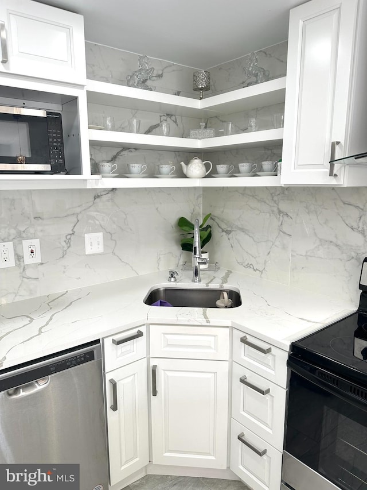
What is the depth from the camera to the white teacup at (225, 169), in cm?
208.4
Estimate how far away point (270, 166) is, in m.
1.862
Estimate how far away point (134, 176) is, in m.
1.927
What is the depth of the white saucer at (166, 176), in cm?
204.1
